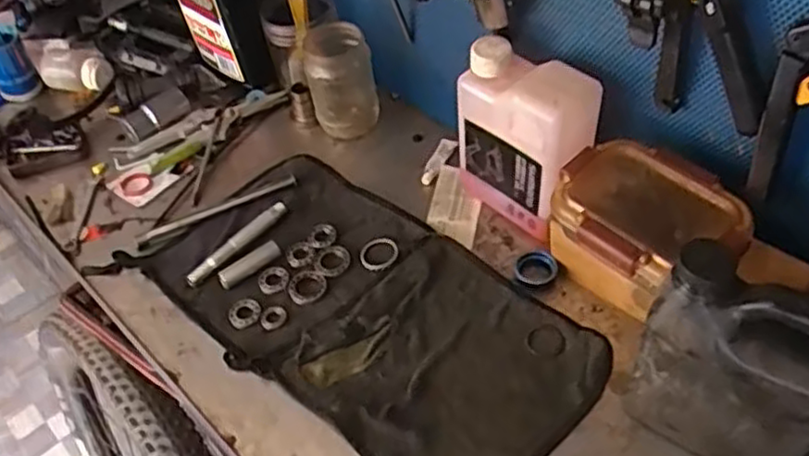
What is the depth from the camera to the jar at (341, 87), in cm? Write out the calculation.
Opposite edges: (330, 22), (350, 139)
Physical span across the line of sight: about 13.9 cm
Span in pixels = sqrt((350 - 330)^2 + (139 - 22)^2) = 119 px
Focal length: about 710 px
Distance from the camera = focal length * physical span / span in pixels = 710 * 13.9 / 119 = 82.9 cm
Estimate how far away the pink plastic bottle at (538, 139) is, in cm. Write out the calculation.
Opposite edges: (562, 62), (491, 208)
Physical span across the line of sight: about 15.6 cm
Span in pixels = sqrt((562 - 491)^2 + (208 - 62)^2) = 162 px
Distance from the camera = focal length * physical span / span in pixels = 710 * 15.6 / 162 = 68.4 cm
